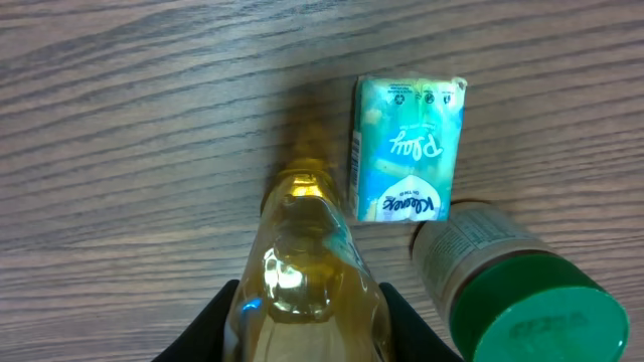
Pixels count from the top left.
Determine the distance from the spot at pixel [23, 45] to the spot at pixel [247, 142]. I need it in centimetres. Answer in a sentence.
That's roughly 11.5 cm.
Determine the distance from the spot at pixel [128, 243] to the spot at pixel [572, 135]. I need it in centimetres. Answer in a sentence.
That's roughly 27.3 cm.
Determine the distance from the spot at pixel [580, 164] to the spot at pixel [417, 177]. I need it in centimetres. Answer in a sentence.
That's roughly 11.5 cm.
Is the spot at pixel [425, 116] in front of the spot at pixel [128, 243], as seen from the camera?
Yes.
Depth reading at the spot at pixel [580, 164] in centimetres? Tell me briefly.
Depth: 19.7 cm.
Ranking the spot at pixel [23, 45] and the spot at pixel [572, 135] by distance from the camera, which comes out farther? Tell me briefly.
The spot at pixel [572, 135], by depth.
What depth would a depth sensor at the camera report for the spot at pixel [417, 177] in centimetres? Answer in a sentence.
I'd estimate 16.4 cm.
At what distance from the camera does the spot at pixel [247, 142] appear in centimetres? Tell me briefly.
Somewhere near 18.0 cm.
